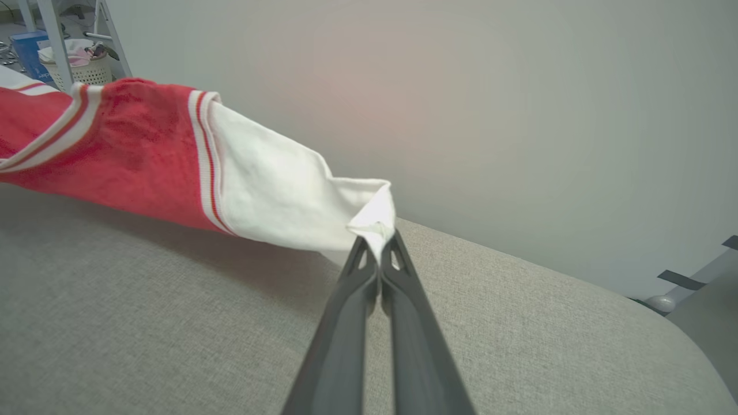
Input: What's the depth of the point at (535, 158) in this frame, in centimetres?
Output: 40.1 cm.
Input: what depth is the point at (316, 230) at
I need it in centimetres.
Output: 12.3 cm.
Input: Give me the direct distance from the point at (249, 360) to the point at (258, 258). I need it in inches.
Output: 3.4 in.
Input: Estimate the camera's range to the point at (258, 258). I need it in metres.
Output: 0.252 m.
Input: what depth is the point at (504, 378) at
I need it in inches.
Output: 8.1 in.
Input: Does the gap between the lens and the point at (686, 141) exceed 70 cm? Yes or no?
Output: No.
